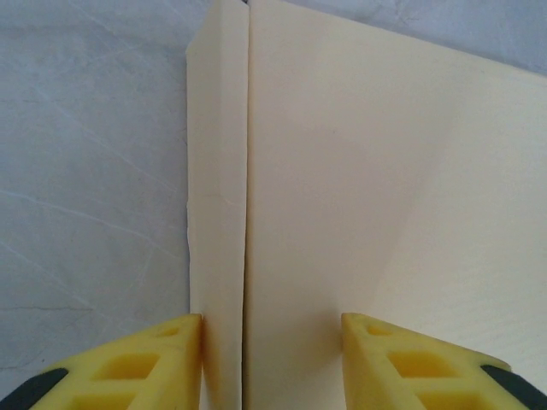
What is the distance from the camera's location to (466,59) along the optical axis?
12.9cm

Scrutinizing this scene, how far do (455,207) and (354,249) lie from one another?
2.14 inches

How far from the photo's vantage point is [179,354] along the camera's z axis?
0.227 feet

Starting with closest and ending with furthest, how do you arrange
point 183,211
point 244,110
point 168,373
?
point 168,373, point 244,110, point 183,211

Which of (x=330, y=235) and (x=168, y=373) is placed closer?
(x=168, y=373)

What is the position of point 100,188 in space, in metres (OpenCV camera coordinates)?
(-0.051, -0.005, 0.102)

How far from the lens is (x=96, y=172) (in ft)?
0.331

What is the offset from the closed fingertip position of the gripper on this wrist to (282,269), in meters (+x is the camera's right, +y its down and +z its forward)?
(0.003, -0.017, 0.004)

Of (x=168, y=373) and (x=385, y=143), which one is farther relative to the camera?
(x=385, y=143)

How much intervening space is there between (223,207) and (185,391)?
4.3 cm

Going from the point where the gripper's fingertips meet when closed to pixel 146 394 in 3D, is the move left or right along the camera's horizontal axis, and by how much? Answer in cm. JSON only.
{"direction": "left", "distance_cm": 2.1}

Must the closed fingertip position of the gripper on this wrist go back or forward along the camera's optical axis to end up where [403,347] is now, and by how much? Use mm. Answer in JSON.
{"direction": "back", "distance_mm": 22}

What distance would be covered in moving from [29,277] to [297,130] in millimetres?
87

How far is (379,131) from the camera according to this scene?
4.44 inches

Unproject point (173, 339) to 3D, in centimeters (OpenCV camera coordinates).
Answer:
(-2.1, 3.0, 7.5)

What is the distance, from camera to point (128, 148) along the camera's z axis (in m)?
0.105

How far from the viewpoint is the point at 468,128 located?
0.134 meters

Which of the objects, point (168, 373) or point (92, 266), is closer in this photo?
point (168, 373)

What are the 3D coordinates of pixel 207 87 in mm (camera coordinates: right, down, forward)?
(-17, -33, 94)

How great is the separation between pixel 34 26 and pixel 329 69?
8.4 cm

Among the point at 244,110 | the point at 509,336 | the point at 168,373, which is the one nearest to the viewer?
the point at 168,373

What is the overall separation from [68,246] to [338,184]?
0.083 metres

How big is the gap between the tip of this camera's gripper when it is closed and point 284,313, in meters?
0.007

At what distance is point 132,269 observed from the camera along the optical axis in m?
0.107

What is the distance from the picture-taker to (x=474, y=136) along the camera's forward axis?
0.447 feet

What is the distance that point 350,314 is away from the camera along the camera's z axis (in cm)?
8.8

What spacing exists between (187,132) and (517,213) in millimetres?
152
